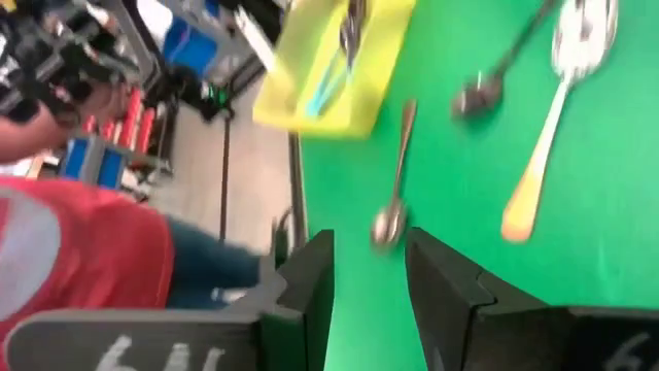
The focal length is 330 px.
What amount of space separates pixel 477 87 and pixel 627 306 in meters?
0.199

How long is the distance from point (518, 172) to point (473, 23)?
18.0 cm

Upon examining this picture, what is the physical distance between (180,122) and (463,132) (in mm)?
3748

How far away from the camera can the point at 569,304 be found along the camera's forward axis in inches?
8.83

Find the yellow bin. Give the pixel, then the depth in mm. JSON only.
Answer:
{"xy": [335, 63], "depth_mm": 492}

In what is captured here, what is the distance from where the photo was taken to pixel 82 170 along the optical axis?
2.510m

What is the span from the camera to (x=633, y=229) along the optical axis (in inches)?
8.48

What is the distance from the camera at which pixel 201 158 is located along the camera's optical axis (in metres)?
2.860

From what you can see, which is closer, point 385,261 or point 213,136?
point 385,261

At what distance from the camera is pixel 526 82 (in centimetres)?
29.5

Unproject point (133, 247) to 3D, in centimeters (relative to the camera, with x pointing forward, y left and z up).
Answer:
(66.7, 39.8, -12.2)

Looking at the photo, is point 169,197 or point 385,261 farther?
point 169,197

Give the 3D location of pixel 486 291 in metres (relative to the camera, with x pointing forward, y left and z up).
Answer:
(0.066, -0.031, -0.021)

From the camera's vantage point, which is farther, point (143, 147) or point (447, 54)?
point (143, 147)

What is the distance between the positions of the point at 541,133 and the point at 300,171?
298 millimetres

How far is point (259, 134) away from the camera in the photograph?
230.1 centimetres

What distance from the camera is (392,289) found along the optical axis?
31.8 cm

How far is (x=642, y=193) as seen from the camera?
219mm
